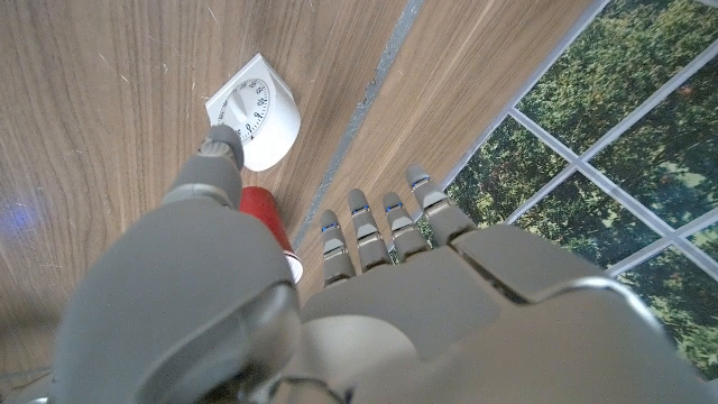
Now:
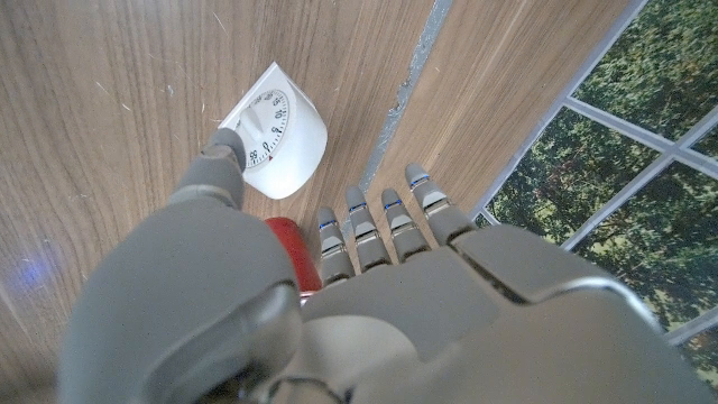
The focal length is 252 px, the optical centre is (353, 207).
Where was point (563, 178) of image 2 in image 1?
[501, 176]
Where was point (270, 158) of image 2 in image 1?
[252, 138]
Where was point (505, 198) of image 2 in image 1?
[456, 188]
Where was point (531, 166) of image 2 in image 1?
[478, 163]
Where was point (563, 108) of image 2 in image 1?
[508, 116]
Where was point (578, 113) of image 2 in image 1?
[518, 123]
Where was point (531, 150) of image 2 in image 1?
[480, 149]
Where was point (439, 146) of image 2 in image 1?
[401, 138]
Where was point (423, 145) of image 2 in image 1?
[387, 135]
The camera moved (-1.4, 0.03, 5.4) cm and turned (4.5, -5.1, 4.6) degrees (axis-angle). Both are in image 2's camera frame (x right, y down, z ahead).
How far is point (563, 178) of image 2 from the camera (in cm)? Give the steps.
In image 1: (501, 176)
Lens distortion: small
With the camera's turn undone = (501, 176) rotated by (-4.5, 5.1, -4.6) degrees = (529, 181)
Disparity in x = 529 - 563 = -34 px
Pixels from centre = 529 - 353 = 176 px
Depth = (focal length * move right - pixels from centre * move ahead) / disparity = (252 * (-1.4) - 176 * 5.4) / (-34) = (-352.8 - 950.4) / (-34) = -1303.2 / (-34) = 38.3 cm
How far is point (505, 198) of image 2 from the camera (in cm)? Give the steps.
In image 1: (456, 188)
Lens distortion: small
With the camera's turn undone = (456, 188) rotated by (-4.5, 5.1, -4.6) degrees = (482, 198)
Disparity in x = 482 - 505 = -23 px
Pixels from centre = 482 - 353 = 129 px
Depth = (focal length * move right - pixels from centre * move ahead) / disparity = (252 * (-1.4) - 129 * 5.4) / (-23) = (-352.8 - 696.6) / (-23) = -1049.4 / (-23) = 45.6 cm
